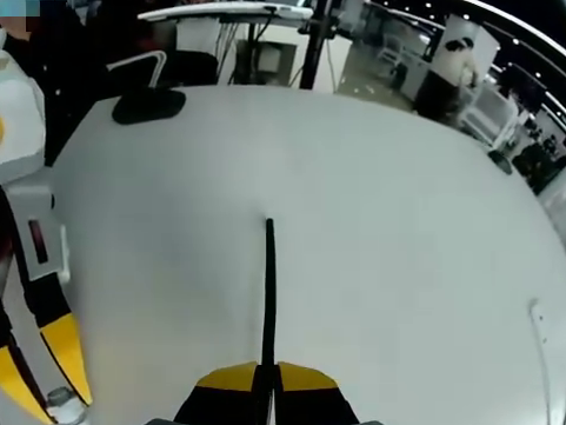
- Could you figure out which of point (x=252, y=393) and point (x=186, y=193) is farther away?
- point (x=186, y=193)
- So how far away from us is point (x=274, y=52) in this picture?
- about 183.0 centimetres
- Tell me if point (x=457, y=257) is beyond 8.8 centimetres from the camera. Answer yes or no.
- yes
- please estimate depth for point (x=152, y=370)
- about 10.6 centimetres
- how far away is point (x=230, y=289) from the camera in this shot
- about 15.2 centimetres
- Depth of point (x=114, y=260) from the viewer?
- about 14.5 centimetres
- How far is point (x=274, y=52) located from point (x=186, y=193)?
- about 213.3 centimetres
